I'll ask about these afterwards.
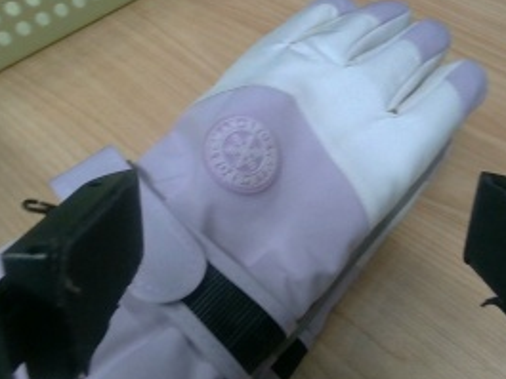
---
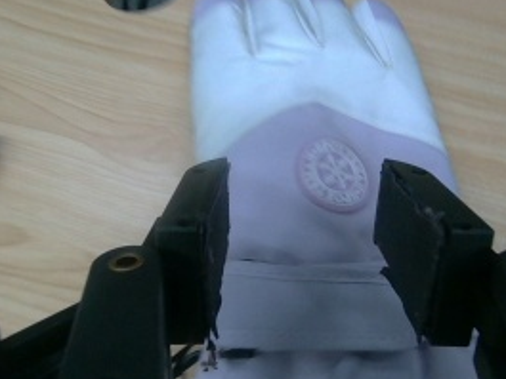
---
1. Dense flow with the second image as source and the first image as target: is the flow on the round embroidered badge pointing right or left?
left
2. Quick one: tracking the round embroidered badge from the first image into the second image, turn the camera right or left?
right
